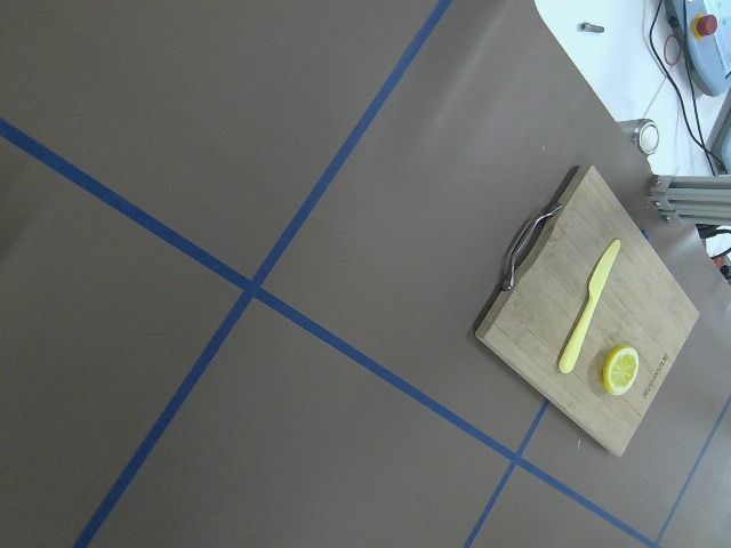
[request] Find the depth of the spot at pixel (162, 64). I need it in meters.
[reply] 0.391 meters
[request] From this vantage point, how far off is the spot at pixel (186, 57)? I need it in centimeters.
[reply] 39.8 centimeters
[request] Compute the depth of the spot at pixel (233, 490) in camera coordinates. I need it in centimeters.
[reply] 47.1 centimeters
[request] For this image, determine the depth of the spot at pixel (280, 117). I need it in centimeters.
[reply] 43.9 centimeters
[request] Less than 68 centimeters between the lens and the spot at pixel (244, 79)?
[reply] yes
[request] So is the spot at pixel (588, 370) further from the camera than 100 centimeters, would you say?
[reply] no
